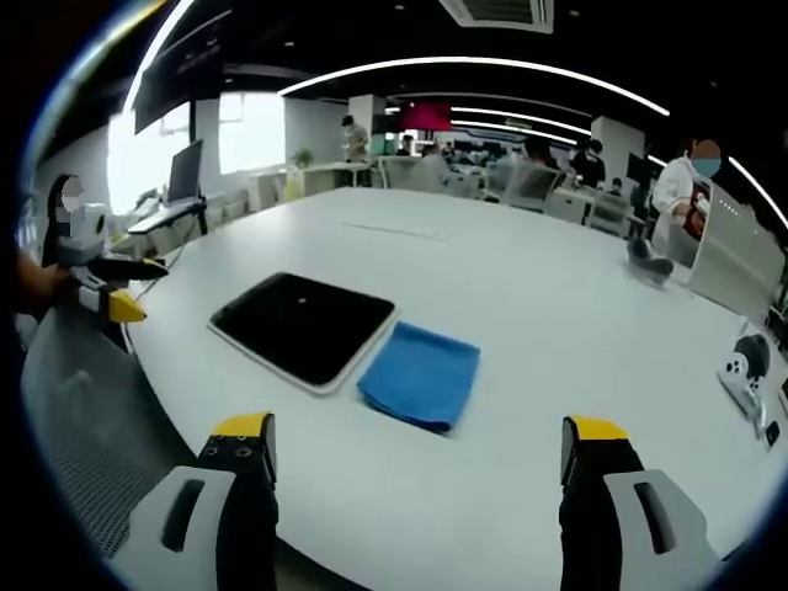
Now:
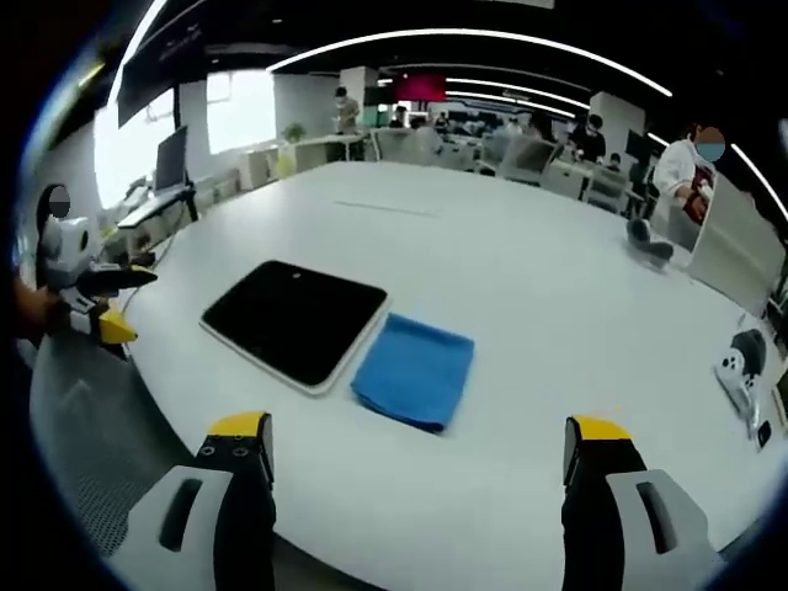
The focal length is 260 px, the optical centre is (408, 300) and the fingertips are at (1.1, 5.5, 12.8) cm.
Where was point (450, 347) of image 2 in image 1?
[455, 354]
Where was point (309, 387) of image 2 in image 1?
[316, 386]
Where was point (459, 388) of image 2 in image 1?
[466, 392]
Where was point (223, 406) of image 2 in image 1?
[228, 407]
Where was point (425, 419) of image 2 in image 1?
[431, 419]
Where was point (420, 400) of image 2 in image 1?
[426, 402]
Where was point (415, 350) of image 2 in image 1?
[422, 356]
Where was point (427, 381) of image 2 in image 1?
[433, 384]
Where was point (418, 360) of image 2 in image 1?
[424, 364]
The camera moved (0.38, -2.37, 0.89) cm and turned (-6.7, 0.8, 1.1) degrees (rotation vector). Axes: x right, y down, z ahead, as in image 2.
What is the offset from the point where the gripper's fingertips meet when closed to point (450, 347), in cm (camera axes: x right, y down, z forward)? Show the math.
Match in image 1: (455, 354)
Lens distortion: small
Without the rotation = (455, 354) rotated by (6.7, -0.8, -1.1) degrees = (451, 322)
Parallax in y = 322 − 347 = -25 px
Pixels from centre = 322 − 300 = 22 px
Depth = (focal length × move down − pixels from centre × move ahead) ÷ parallax = (260 × (-2.37) − 22 × 0.89) ÷ (-25) = (-616.2 − 19.58) ÷ (-25) = -635.78 ÷ (-25) = 25.4 cm
Right of the camera ≈ 4.1 cm
Down from the camera ≈ 4.8 cm
Offset = (right, down, depth) − fingertips = (4.1, 4.8, 25.4) − (1.1, 5.5, 12.8) = (3.0, -0.7, 12.6) cm
Is that point where the fingertips would close? no
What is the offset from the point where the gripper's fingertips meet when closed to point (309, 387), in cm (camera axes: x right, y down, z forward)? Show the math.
Match in image 1: (316, 386)
Lens distortion: small
Without the rotation = (316, 386) rotated by (6.7, -0.8, -1.1) degrees = (316, 355)
Parallax in y = 355 − 387 = -32 px
Pixels from centre = 355 − 300 = 55 px
Depth = (focal length × move down − pixels from centre × move ahead) ÷ parallax = (260 × (-2.37) − 55 × 0.89) ÷ (-32) = (-616.2 − 48.95) ÷ (-32) = -665.15 ÷ (-32) = 20.8 cm
Right of the camera ≈ -8.7 cm
Down from the camera ≈ 7.7 cm
Offset = (right, down, depth) − fingertips = (-8.7, 7.7, 20.8) − (1.1, 5.5, 12.8) = (-9.8, 2.2, 8.0) cm
Is that point where the fingertips would close? no
